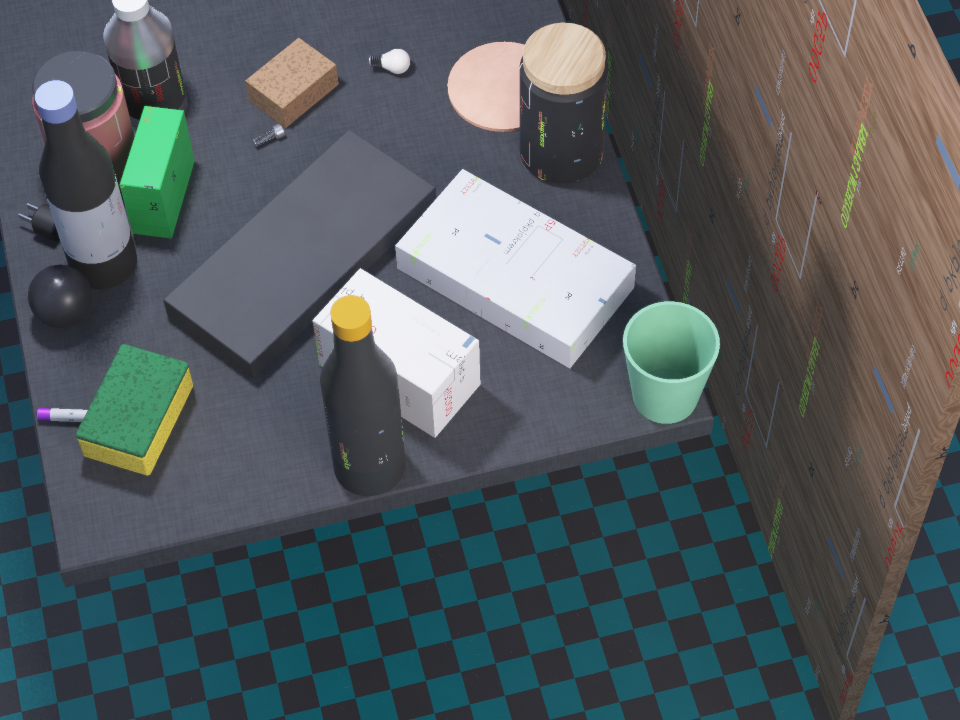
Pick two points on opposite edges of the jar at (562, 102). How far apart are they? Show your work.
True size ≈ 7.4 cm
Edge pixels: (520, 102), (606, 102)
Size in pixels = 606 - 520 = 86 px
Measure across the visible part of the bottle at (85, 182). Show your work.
True size ≈ 5.8 cm
Edge pixels: (46, 195), (114, 173)
Size in pixels = √((114 - 46)² + (195 - 173)²) = 71 px
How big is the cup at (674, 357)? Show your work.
True size ≈ 9.9 cm
Edge pixels: (664, 302), (685, 417)
Size in pixels = √((685 - 664)² + (417 - 302)²) = 117 px
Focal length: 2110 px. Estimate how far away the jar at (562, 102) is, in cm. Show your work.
Depth = focal length · true size / size in pixels = 2110 · 7.4 / 86 = 181.6 cm
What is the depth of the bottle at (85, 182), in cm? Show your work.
Depth = focal length · true size / size in pixels = 2110 · 5.8 / 71 = 172.4 cm
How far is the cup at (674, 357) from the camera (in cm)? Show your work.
Depth = focal length · true size / size in pixels = 2110 · 9.9 / 117 = 178.5 cm
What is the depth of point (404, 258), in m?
1.83
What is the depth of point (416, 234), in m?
1.83
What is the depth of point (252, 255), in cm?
183.1
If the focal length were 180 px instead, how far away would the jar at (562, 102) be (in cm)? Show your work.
Depth = focal length · true size / size in pixels = 180 · 7.4 / 86 = 15.5 cm
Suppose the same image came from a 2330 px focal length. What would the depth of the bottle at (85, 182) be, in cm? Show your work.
Depth = focal length · true size / size in pixels = 2330 · 5.8 / 71 = 190.3 cm
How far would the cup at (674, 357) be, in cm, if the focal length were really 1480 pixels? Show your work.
Depth = focal length · true size / size in pixels = 1480 · 9.9 / 117 = 125.2 cm
